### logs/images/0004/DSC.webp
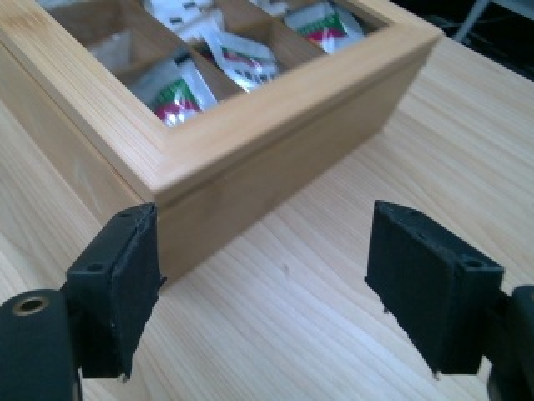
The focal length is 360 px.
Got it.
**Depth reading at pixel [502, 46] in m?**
1.851 meters

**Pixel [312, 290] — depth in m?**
0.214 meters

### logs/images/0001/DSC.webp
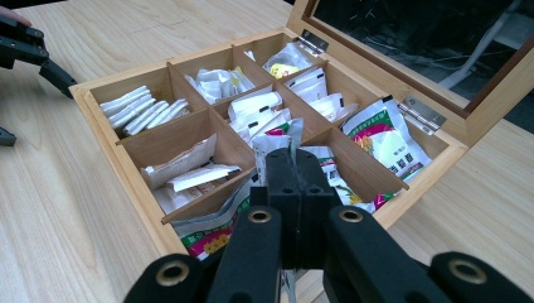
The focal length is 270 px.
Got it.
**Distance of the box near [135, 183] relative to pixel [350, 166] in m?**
0.154 meters

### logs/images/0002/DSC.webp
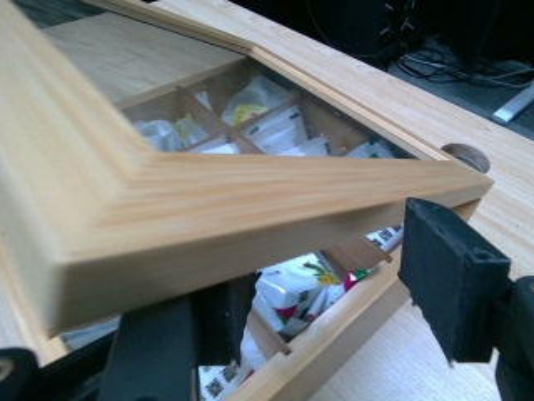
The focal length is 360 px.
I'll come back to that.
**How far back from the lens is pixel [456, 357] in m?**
0.071 meters

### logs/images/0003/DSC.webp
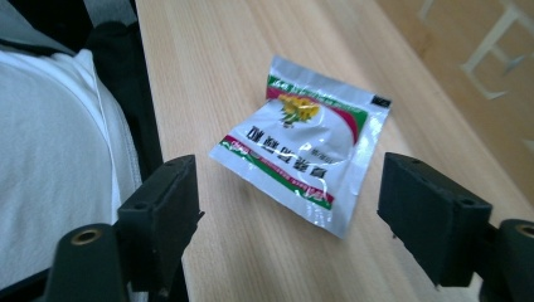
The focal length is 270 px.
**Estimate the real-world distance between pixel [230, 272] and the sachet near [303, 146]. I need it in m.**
0.068 meters

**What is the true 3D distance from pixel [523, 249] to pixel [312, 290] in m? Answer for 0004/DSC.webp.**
0.162 meters

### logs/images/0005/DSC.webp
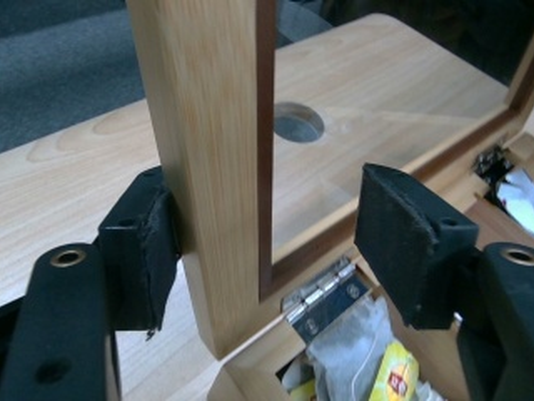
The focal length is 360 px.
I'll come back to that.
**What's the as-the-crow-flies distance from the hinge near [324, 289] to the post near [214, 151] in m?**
0.086 meters

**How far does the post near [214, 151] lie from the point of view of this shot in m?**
0.072 meters

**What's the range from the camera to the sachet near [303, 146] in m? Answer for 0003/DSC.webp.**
0.136 meters

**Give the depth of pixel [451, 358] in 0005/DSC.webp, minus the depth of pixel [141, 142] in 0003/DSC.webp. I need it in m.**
-0.033 meters

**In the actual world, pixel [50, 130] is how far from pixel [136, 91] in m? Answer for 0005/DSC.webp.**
0.310 meters

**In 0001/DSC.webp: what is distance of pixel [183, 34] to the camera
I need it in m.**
0.427 meters

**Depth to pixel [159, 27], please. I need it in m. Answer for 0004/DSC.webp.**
0.206 meters

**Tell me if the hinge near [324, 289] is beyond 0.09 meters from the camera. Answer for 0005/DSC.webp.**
yes

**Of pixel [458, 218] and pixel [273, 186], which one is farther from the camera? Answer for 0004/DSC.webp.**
pixel [458, 218]

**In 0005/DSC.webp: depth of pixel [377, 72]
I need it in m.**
0.376 meters

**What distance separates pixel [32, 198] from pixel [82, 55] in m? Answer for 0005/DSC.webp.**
1.271 meters

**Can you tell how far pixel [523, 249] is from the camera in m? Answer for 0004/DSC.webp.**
0.269 meters

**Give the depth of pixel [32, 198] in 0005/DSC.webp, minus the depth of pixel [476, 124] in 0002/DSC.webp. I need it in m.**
-0.167 meters

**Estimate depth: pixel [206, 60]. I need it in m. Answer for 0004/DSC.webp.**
0.193 meters

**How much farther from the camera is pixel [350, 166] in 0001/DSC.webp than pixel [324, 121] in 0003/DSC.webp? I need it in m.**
0.078 meters

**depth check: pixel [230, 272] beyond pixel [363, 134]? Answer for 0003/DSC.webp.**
no

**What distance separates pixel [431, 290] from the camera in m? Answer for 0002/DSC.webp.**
0.079 meters

